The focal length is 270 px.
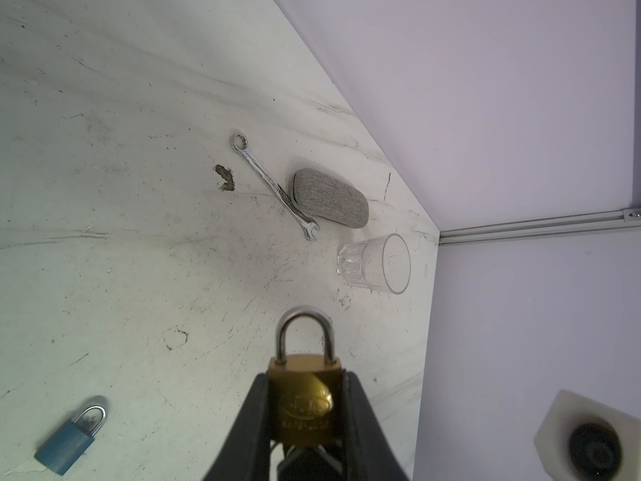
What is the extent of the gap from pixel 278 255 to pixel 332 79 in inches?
12.89

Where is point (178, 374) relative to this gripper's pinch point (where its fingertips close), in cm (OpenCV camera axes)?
(-13.3, 7.2, 16.4)

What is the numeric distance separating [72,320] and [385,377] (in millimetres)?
476

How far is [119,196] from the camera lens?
0.235 meters

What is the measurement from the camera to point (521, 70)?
411mm

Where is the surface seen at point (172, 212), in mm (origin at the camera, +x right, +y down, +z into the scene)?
(-150, -26, 267)

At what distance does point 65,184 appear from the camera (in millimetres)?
209

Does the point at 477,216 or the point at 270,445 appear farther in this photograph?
the point at 477,216

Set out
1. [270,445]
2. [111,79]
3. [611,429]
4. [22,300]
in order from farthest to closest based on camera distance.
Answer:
1. [111,79]
2. [22,300]
3. [611,429]
4. [270,445]

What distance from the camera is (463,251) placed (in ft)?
2.503

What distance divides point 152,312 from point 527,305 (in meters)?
0.717

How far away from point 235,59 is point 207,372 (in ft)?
1.146

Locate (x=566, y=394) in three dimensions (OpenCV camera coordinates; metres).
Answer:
(0.102, 0.060, 0.119)

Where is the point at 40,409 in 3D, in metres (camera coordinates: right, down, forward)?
(-0.205, 0.116, 0.189)

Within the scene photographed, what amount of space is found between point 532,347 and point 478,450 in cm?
22.1

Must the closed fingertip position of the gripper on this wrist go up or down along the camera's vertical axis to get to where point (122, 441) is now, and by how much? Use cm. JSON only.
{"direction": "down", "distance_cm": 10.9}

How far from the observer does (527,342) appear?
0.590 metres

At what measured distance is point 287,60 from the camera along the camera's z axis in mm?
401

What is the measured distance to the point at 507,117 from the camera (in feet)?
1.551

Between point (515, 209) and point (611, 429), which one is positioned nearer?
point (611, 429)

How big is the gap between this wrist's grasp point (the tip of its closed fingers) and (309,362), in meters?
0.010

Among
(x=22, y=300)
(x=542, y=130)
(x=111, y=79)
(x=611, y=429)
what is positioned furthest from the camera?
(x=542, y=130)

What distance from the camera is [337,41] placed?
17.35 inches

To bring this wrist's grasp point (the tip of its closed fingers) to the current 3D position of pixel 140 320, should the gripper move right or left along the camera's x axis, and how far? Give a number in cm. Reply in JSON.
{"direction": "left", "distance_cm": 15.9}

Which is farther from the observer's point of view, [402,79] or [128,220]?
[402,79]

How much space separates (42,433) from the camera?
18.9 cm
